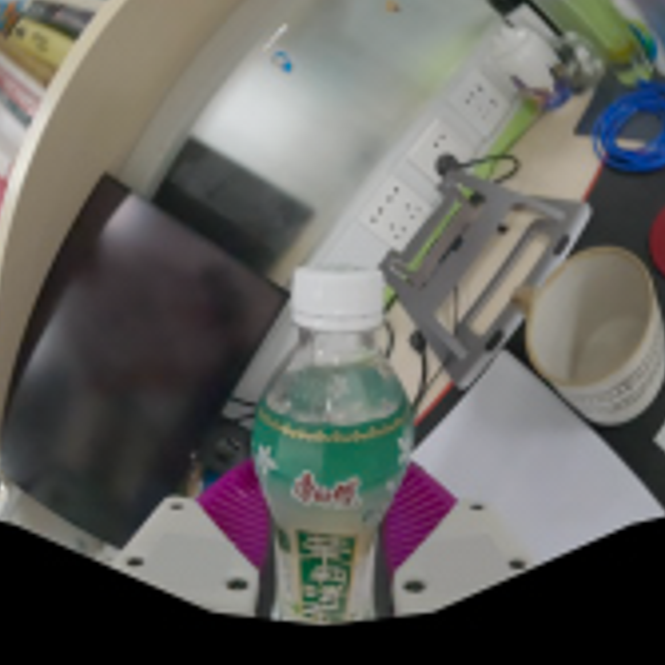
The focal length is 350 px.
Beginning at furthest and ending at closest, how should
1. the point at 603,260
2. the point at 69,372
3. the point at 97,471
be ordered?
1. the point at 97,471
2. the point at 69,372
3. the point at 603,260

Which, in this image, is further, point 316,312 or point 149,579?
point 316,312

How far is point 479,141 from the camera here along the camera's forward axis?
429mm

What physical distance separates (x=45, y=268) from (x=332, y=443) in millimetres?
478

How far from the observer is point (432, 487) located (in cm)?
11.2

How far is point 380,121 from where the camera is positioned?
0.438 m

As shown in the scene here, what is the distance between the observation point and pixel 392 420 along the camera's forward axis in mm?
93

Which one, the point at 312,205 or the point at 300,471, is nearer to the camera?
the point at 300,471

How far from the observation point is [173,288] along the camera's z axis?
417 mm

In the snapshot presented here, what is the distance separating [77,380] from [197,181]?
338 millimetres

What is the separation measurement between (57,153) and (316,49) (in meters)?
0.373

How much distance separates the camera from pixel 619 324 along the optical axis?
184 mm

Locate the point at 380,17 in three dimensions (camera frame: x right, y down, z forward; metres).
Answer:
(0.077, -0.468, 0.354)

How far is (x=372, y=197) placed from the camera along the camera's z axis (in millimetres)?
455

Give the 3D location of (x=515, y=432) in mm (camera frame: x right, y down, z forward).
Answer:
(146, 82, 244)

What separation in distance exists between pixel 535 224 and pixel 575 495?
0.281 meters

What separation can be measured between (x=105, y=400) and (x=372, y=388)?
47.2 centimetres

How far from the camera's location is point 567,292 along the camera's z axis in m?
0.182

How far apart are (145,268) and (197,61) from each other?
30.6cm

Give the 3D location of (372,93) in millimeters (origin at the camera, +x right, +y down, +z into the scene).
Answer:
(61, -345, 417)

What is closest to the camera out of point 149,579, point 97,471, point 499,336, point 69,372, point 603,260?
point 149,579

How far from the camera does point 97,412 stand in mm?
414

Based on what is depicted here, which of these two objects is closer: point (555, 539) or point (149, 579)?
point (149, 579)
